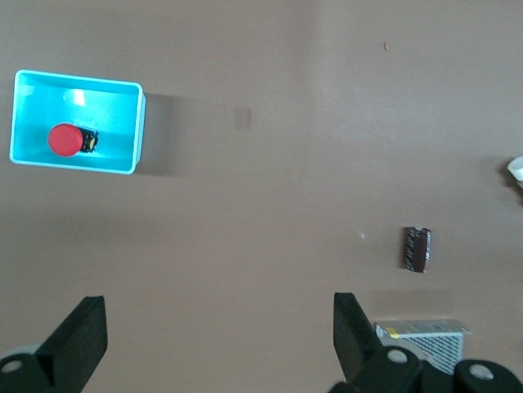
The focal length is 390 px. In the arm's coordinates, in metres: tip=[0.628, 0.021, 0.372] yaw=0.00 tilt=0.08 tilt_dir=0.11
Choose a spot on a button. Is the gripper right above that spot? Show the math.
Button: pixel (65, 140)
Spot straight below the gripper: (218, 180)
Error right in the image ≈ -0.177 m
Error up in the image ≈ 0.063 m
Image right, in the arm's axes = (cos(yaw), sin(yaw)) = (cos(0.00), sin(0.00)) = (1.000, 0.000)
Image up, in the arm's axes = (-sin(yaw), cos(yaw)) = (0.000, 1.000)
Move = error right × image right + error up × image up = -0.177 × (1.000, 0.000) + 0.063 × (0.000, 1.000) = (-0.177, 0.063) m
New position = tip + move = (0.628, 0.021) + (-0.177, 0.063) = (0.451, 0.084) m
Distance to move = √((-0.177)² + 0.063²) = 0.188 m
Lined up (within 0.02 m)? 0.188 ≥ 0.02, so no
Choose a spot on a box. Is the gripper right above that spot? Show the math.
Box: pixel (120, 127)
Spot straight below the gripper: (218, 180)
Error right in the image ≈ -0.134 m
Error up in the image ≈ 0.078 m
Image right, in the arm's axes = (cos(yaw), sin(yaw)) = (cos(0.00), sin(0.00)) = (1.000, 0.000)
Image up, in the arm's axes = (-sin(yaw), cos(yaw)) = (0.000, 1.000)
Move = error right × image right + error up × image up = -0.134 × (1.000, 0.000) + 0.078 × (0.000, 1.000) = (-0.134, 0.078) m
New position = tip + move = (0.628, 0.021) + (-0.134, 0.078) = (0.494, 0.099) m
Distance to move = √((-0.134)² + 0.078²) = 0.155 m
Lined up (within 0.02 m)? 0.155 ≥ 0.02, so no
